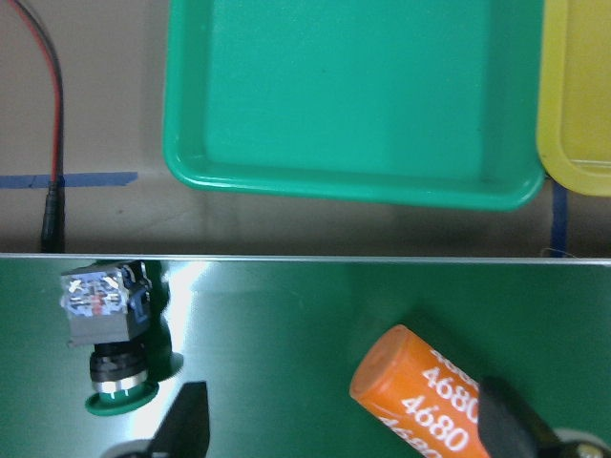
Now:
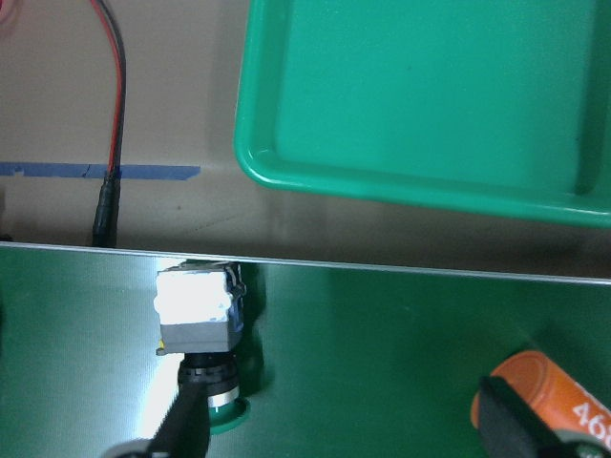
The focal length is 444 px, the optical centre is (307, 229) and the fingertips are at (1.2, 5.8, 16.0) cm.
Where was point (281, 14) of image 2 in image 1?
[201, 25]
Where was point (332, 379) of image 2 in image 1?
[231, 360]
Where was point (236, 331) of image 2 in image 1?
[138, 322]
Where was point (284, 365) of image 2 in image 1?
[188, 350]
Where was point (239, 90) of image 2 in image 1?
[164, 98]
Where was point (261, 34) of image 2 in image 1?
[180, 46]
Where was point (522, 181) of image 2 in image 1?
[425, 171]
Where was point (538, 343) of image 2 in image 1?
[412, 318]
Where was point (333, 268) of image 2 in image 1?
[229, 261]
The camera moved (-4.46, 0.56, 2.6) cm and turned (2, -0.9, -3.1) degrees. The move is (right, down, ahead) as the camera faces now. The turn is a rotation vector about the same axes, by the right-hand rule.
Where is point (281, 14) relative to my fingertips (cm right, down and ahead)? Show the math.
Same point in image 1: (201, 25)
Lens distortion: small
Corrected for the turn = (201, 25) rotated by (-2, 0.9, 3.1) degrees = (220, 39)
Shift in x = 220 − 281 = -61 px
Pixels from centre = 220 − 307 = -87 px
Depth = (focal length × move right − pixels from centre × move ahead) ÷ shift = (444 × (-4.46) − (-87) × 2.6) ÷ (-61) = (-1980.24 − (-226.2)) ÷ (-61) = -1754.04 ÷ (-61) = 28.8 cm
Right of the camera = (x − centre x) × depth ÷ focal length = (281 − 307) × 28.8 ÷ 444 = -1.7 cm
Down from the camera = (y − centre y) × depth ÷ focal length = (14 − 229) × 28.8 ÷ 444 = -13.9 cm
Offset = (right, down, depth) − fingertips = (-1.7, -13.9, 28.8) − (1.2, 5.8, 16.0) = (-2.9, -19.7, 12.8) cm
Between the fingers? no
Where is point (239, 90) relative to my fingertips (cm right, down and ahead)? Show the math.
Same point in image 1: (164, 98)
Lens distortion: small
Corrected for the turn = (164, 98) rotated by (-2, 0.9, 3.1) degrees = (180, 108)
Shift in x = 180 − 239 = -59 px
Pixels from centre = 180 − 307 = -127 px
Depth = (focal length × move right − pixels from centre × move ahead) ÷ shift = (444 × (-4.46) − (-127) × 2.6) ÷ (-59) = (-1980.24 − (-330.2)) ÷ (-59) = -1650.04 ÷ (-59) = 28.0 cm
Right of the camera = (x − centre x) × depth ÷ focal length = (239 − 307) × 28.0 ÷ 444 = -4.3 cm
Down from the camera = (y − centre y) × depth ÷ focal length = (90 − 229) × 28.0 ÷ 444 = -8.8 cm
Offset = (right, down, depth) − fingertips = (-4.3, -8.8, 28.0) − (1.2, 5.8, 16.0) = (-5.5, -14.6, 12.0) cm
Between the fingers? no
